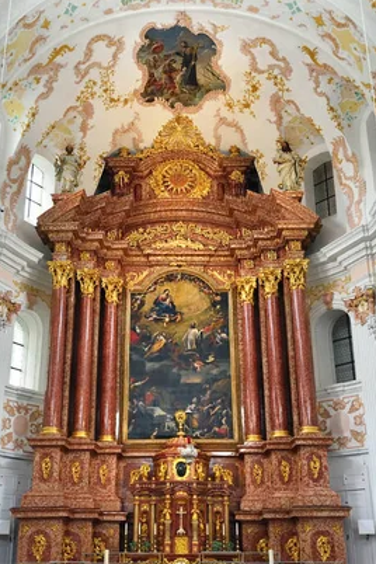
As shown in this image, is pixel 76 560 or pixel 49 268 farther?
pixel 49 268

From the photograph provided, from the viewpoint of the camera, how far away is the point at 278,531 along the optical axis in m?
15.9

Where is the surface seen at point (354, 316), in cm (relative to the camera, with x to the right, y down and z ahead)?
(409, 85, 1777)

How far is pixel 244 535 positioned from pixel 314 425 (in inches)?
115

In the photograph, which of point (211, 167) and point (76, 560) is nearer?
point (76, 560)

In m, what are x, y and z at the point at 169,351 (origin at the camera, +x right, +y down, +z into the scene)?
(-0.48, 1.77, 18.29)

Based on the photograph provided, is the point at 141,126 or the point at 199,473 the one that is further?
the point at 141,126

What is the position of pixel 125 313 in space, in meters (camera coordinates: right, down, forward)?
(-1.64, 0.83, 18.81)

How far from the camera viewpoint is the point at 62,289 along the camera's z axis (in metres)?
18.2

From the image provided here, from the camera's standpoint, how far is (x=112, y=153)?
20.5 metres

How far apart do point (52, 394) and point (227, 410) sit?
169 inches

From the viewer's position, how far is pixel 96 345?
18.1 m

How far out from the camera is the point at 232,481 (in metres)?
17.0

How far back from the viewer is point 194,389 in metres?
17.9

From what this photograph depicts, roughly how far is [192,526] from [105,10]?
1221 centimetres

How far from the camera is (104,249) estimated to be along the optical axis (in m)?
19.2

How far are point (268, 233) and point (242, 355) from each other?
3.30 m

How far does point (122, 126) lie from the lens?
20.1m

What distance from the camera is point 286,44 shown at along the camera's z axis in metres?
17.9

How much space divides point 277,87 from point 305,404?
8273mm

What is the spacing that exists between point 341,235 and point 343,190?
4.01 ft
